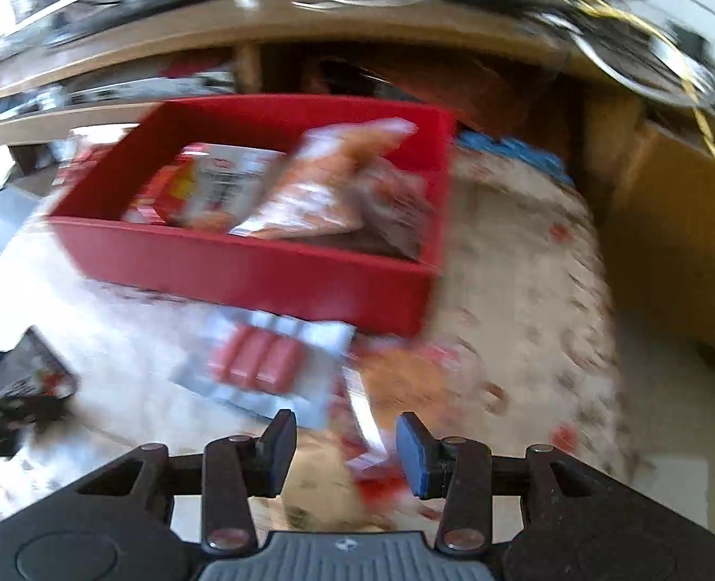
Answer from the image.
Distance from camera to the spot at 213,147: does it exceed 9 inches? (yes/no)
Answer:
Yes.
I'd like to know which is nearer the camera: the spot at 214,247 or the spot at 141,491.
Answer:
spot at 141,491
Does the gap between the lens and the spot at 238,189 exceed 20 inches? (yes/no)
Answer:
No.
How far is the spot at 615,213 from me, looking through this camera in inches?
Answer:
13.5
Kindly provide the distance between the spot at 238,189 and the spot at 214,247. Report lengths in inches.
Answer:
3.8
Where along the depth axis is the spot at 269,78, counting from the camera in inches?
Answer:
15.7
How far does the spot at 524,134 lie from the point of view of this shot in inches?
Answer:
17.6
